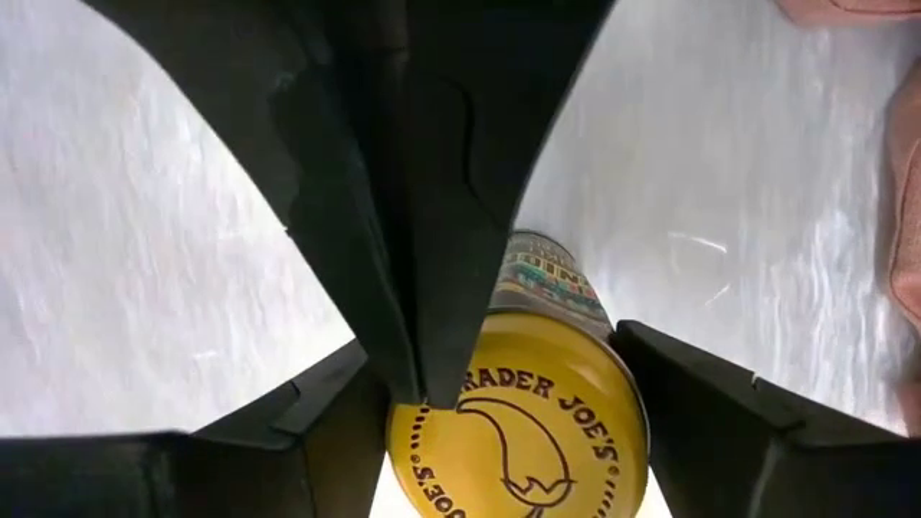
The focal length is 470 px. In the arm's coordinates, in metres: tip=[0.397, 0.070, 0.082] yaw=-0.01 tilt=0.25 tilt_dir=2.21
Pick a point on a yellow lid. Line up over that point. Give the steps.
Yellow lid: at (533, 453)
Going straight down, the gripper lands at: (516, 339)
Offset right in the picture ≈ 0.005 m
Offset up in the picture ≈ -0.013 m
Picture right, in the arm's axes = (cos(yaw), sin(yaw)) = (cos(-0.01), sin(-0.01)) = (1.000, -0.010)
Picture up, in the arm's axes = (-sin(yaw), cos(yaw)) = (0.010, 1.000)
Move = offset right * picture right + offset up * picture up = 0.005 * (1.000, -0.010) + (-0.013) * (0.010, 1.000) = (0.005, -0.013) m
Goal = tip + move = (0.397, 0.070) + (0.005, -0.013) = (0.402, 0.057) m
Length of the move = sqrt(0.005^2 + (-0.013)^2) = 0.014 m
Lined up before the move (within 0.02 m)? 0.014 < 0.02, so yes
